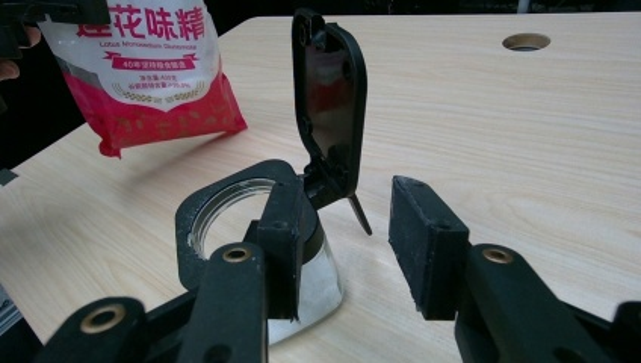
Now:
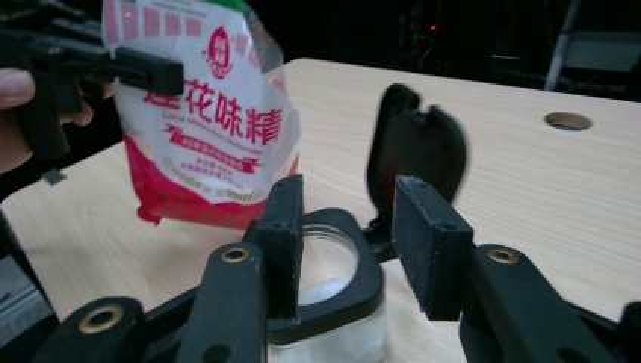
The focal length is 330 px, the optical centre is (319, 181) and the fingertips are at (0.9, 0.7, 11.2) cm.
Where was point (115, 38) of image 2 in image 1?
out of view
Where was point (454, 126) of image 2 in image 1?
[352, 41]
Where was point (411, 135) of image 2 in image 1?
[323, 63]
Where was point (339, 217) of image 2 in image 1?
[277, 168]
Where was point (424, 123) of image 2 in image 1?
[324, 45]
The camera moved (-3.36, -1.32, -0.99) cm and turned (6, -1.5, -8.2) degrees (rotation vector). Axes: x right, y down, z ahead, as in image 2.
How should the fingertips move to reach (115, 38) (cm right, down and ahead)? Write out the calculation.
Same point in image 1: out of view, so can't triangulate
Depth by eye ≈ 20.1 cm
Right of the camera ≈ -12.6 cm
Down from the camera ≈ -8.8 cm
From the fingertips = (right, down, depth) - fingertips = (-12.6, -8.8, 20.1) - (0.9, 0.7, 11.2) = (-13.5, -9.5, 8.9) cm
Between the fingers? no
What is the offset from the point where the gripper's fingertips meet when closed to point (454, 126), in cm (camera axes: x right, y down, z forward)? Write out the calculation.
Same point in image 1: (352, 41)
Lens distortion: small
Without the rotation = (352, 41) rotated by (-6, 1.5, 8.2) degrees = (376, 86)
Disparity in x = 376 - 454 = -78 px
Pixels from centre = 376 - 319 = 57 px
Depth = (focal length * move right - pixels from centre * move ahead) / disparity = (330 * (-3.36) - 57 * (-0.99)) / (-78) = (-1108.8 - (-56.43)) / (-78) = -1052.37 / (-78) = 13.5 cm
Right of the camera = (x - centre x) * depth / focal length = (454 - 319) * 13.5 / 330 = 5.5 cm
Down from the camera = (y - centre y) * depth / focal length = (126 - 181) * 13.5 / 330 = -2.2 cm
From the fingertips = (right, down, depth) - fingertips = (5.5, -2.2, 13.5) - (0.9, 0.7, 11.2) = (4.6, -2.9, 2.3) cm
Between the fingers? no
